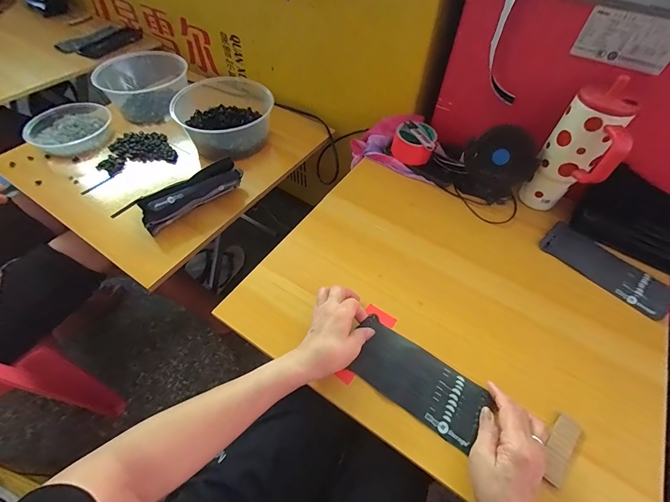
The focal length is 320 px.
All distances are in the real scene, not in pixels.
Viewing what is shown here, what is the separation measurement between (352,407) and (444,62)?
67.5 centimetres

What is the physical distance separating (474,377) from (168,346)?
0.93m

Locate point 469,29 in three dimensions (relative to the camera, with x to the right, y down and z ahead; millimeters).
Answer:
(249, -412, 588)

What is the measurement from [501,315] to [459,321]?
6.2cm

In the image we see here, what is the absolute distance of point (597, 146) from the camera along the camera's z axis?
507mm

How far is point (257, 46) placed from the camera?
2.916 ft

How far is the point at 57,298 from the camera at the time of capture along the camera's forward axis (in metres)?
0.66

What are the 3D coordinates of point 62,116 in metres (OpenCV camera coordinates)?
(-0.718, -0.356, 0.837)

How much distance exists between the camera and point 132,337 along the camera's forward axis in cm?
102.0

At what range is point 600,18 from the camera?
18.55 inches

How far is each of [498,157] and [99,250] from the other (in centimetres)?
91.3

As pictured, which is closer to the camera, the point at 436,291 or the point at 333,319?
the point at 333,319

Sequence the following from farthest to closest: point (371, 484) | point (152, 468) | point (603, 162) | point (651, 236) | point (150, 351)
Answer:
point (150, 351), point (651, 236), point (603, 162), point (371, 484), point (152, 468)

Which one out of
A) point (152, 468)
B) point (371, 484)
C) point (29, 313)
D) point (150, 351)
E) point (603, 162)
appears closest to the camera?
point (152, 468)

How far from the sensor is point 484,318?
49.3 cm

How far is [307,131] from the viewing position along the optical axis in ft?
2.94

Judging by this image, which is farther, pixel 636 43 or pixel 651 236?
pixel 651 236

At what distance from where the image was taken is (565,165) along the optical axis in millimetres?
550

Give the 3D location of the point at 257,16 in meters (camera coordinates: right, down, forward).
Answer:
(-0.204, -0.617, 0.834)

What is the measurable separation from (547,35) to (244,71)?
826 mm

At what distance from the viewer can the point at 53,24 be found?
1.30m

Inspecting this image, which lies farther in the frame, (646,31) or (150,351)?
(150,351)

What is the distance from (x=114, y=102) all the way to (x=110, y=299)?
2.228 feet
